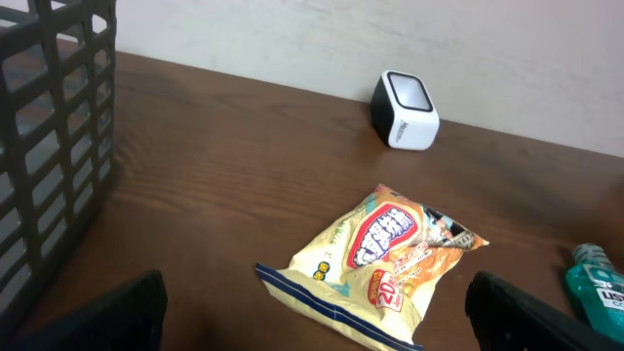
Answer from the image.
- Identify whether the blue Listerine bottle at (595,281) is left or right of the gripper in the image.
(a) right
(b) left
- a
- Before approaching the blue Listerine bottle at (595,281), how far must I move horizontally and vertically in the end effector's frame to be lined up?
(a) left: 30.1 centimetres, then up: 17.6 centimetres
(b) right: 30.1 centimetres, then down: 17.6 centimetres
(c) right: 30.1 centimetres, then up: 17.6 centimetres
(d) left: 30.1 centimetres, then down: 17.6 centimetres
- b
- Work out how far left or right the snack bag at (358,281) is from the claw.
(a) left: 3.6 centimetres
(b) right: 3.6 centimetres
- b
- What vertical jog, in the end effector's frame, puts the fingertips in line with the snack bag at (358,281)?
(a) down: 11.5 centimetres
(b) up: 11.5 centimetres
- a
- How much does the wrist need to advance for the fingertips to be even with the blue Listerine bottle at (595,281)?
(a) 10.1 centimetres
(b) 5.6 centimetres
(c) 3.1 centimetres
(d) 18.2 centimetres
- d
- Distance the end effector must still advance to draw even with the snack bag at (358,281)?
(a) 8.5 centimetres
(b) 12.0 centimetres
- b
